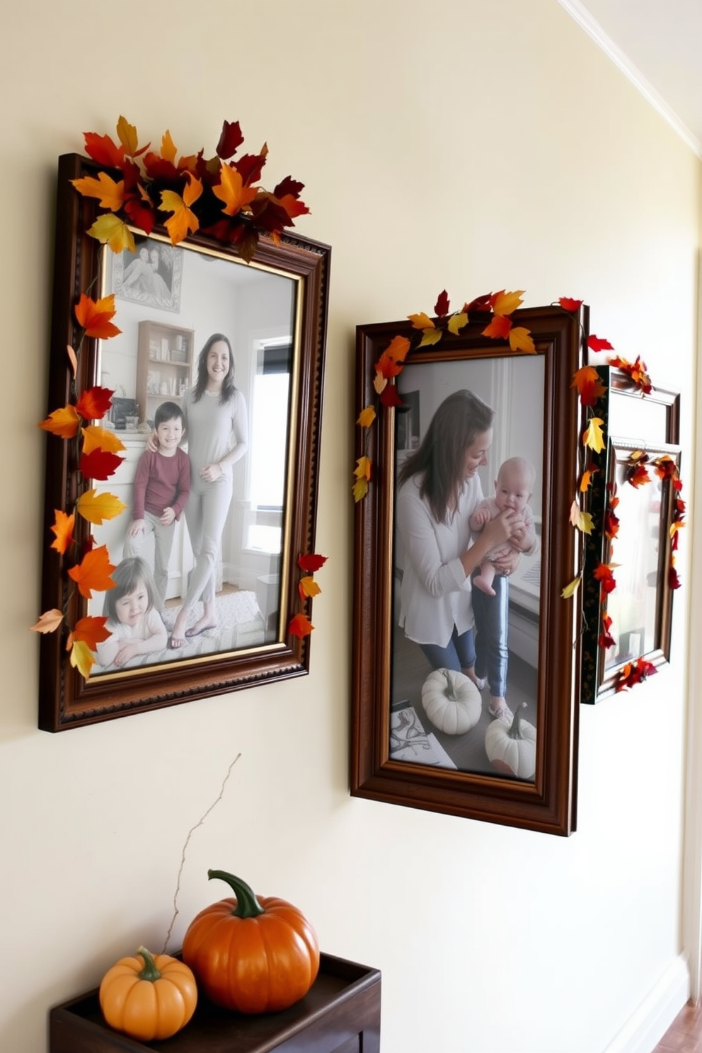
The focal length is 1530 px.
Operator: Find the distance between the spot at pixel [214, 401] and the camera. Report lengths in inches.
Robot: 59.5 in.
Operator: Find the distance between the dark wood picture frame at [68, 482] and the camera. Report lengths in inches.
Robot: 53.5 in.
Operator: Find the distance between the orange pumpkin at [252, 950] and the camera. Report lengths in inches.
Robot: 55.7 in.
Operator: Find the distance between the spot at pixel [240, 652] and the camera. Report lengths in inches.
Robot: 61.8 in.
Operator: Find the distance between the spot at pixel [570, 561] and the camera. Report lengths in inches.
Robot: 65.8 in.
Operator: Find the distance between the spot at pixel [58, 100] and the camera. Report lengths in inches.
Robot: 53.8 in.
